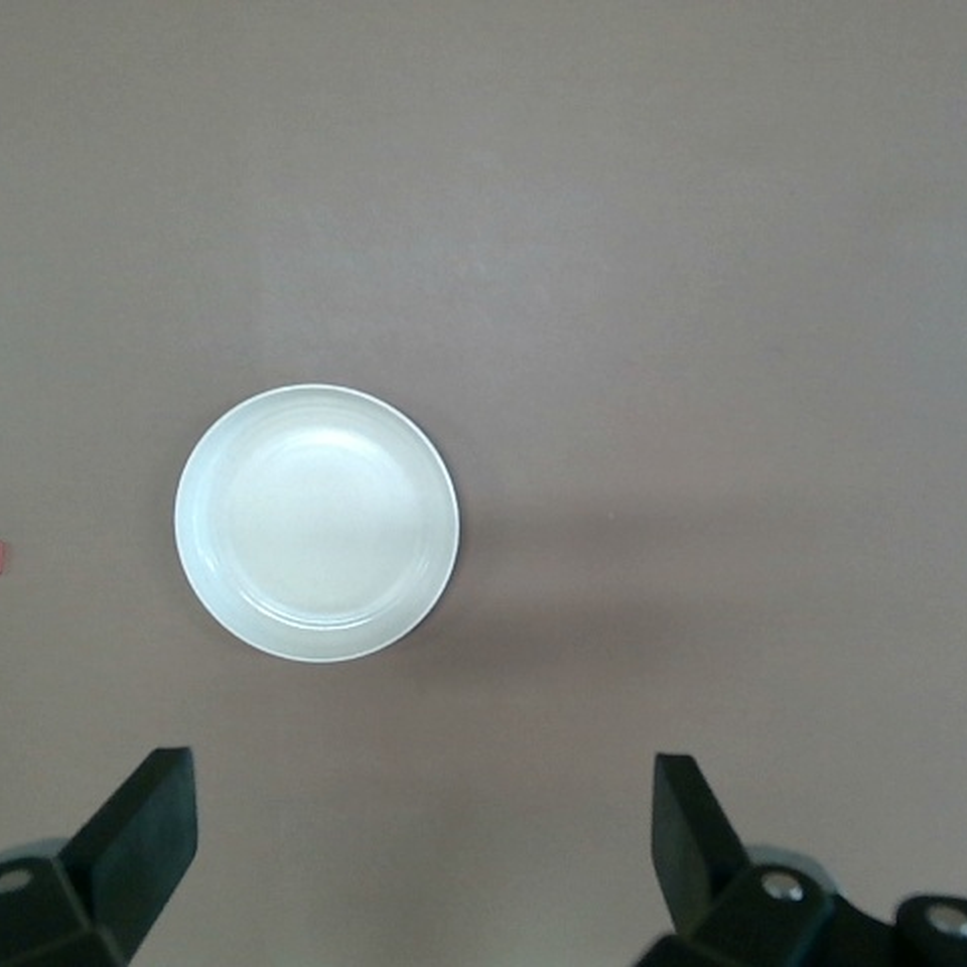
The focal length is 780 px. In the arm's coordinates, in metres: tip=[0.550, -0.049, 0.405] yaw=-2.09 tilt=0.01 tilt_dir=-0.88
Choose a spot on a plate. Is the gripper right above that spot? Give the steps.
Plate: at (319, 508)
Spot straight below the gripper: (460, 509)
Offset right in the picture ≈ -0.101 m
Offset up in the picture ≈ 0.002 m
Picture right, in the arm's axes = (cos(yaw), sin(yaw)) = (cos(-2.09), sin(-2.09)) = (-0.496, -0.868)
Picture up, in the arm's axes = (-sin(yaw), cos(yaw)) = (0.868, -0.496)
Move = offset right * picture right + offset up * picture up = -0.101 * (-0.496, -0.868) + 0.002 * (0.868, -0.496) = (0.052, 0.087) m
Goal = tip + move = (0.550, -0.049) + (0.052, 0.087) = (0.602, 0.038) m
Length of the move = sqrt(0.052^2 + 0.087^2) = 0.101 m
Lined up (within 0.02 m)? 0.101 >= 0.02, so no
